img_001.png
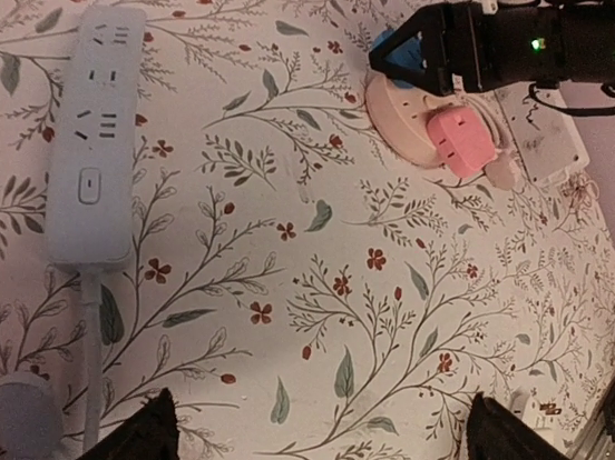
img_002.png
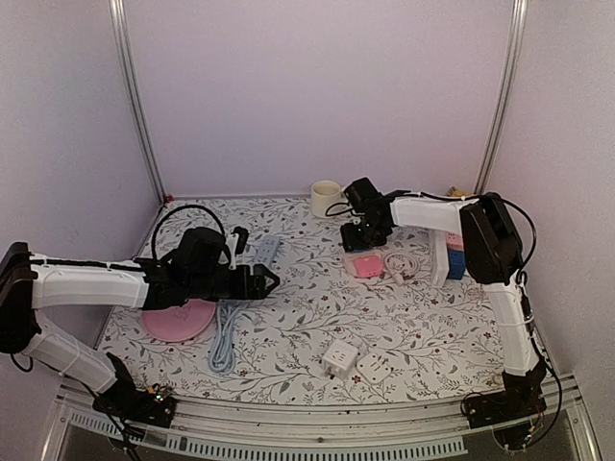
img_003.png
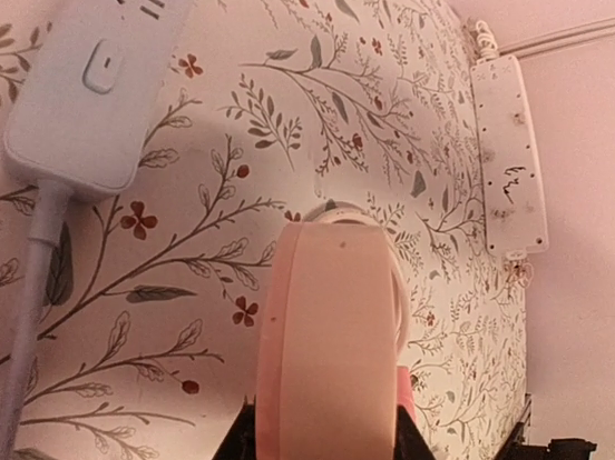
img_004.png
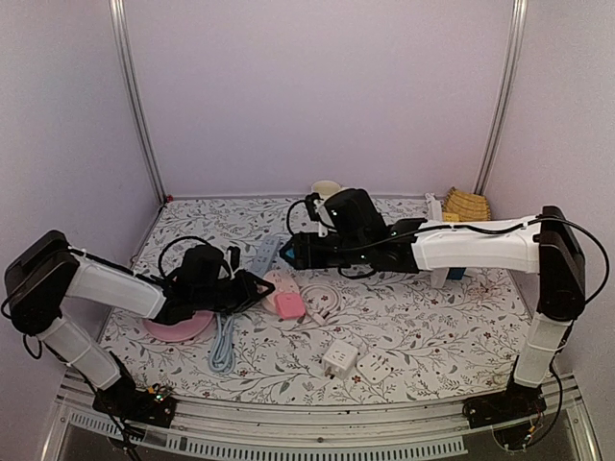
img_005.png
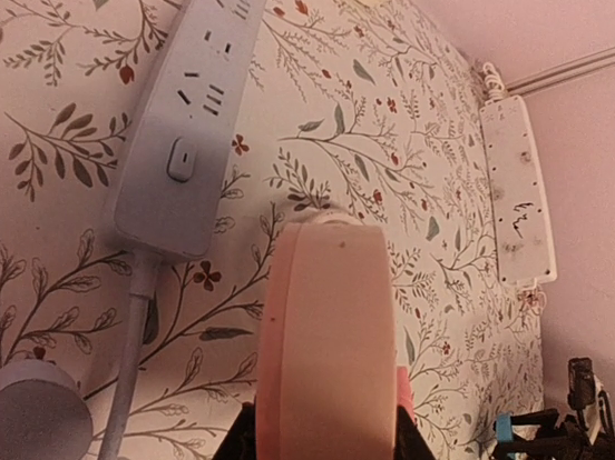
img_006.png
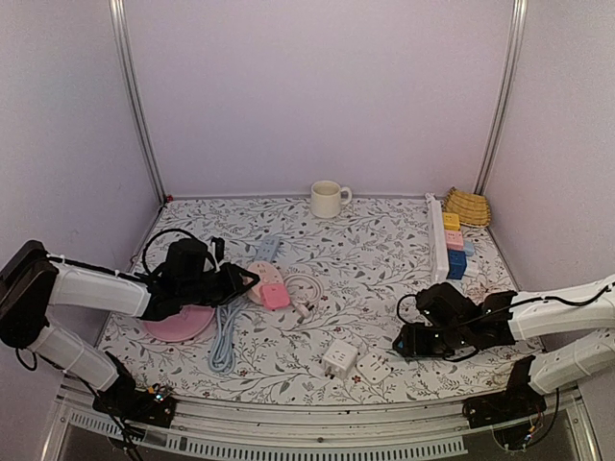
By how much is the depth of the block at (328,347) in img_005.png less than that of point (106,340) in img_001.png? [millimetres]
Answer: 97 mm
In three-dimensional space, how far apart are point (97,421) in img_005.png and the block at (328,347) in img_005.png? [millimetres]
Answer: approx. 116 mm
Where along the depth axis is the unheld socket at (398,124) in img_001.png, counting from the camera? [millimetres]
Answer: approx. 294 mm
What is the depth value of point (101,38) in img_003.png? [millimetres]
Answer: approx. 99 mm
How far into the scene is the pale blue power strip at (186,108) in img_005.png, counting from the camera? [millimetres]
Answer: approx. 152 mm
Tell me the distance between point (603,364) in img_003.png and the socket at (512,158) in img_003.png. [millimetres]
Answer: approx. 462 mm
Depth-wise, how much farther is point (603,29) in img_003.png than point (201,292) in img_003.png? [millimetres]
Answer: approx. 388 mm
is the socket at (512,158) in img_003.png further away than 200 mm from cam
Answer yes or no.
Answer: yes
